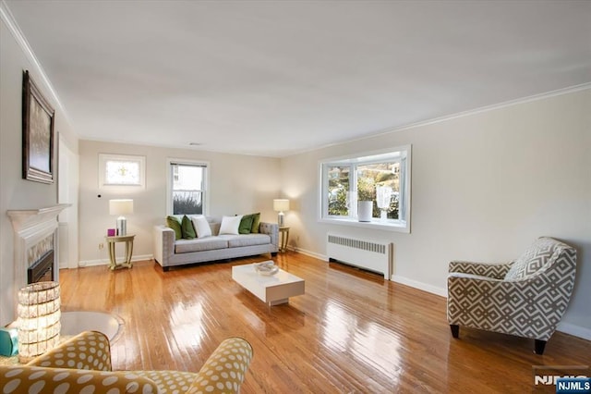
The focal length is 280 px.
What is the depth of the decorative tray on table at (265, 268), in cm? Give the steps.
Edge pixels: (255, 270), (278, 266)
Real span ≈ 29.2 cm
Apparent span = sqrt((278 - 255)^2 + (270 - 266)^2) = 23 px
Depth = focal length * real span / apparent span = 280 * 29.2 / 23 = 355.5 cm
